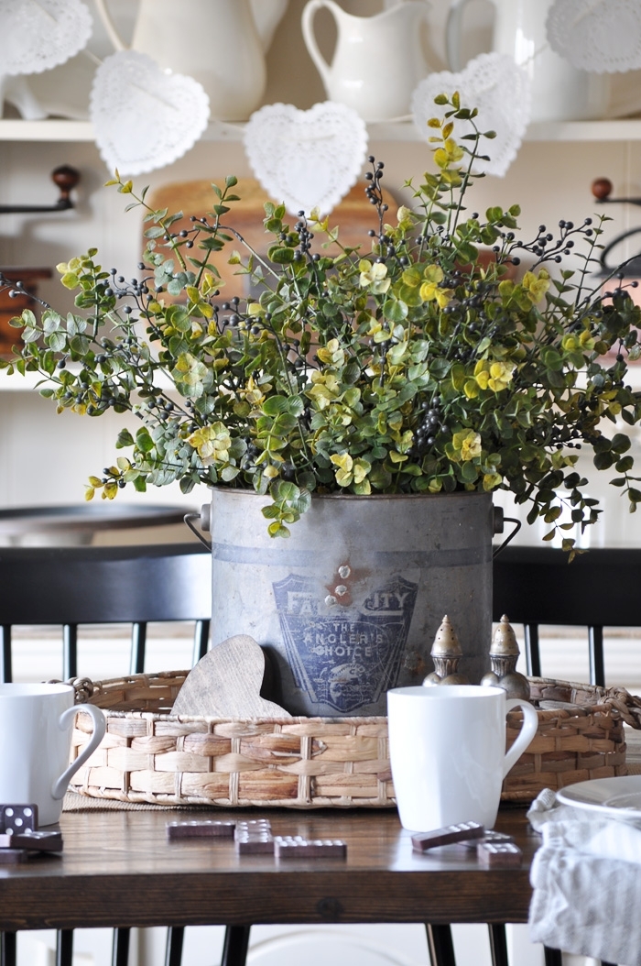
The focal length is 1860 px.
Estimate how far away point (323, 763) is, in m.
1.385
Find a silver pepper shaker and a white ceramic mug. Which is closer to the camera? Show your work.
Silver pepper shaker: at (505, 663), depth ≈ 148.1 cm
White ceramic mug: at (450, 751), depth ≈ 128.8 cm
Comparison: 128.8 < 148.1
Answer: white ceramic mug
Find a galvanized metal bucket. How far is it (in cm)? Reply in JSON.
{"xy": [354, 591], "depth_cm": 143.9}
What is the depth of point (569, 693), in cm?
164.2
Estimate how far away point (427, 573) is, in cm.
145.3
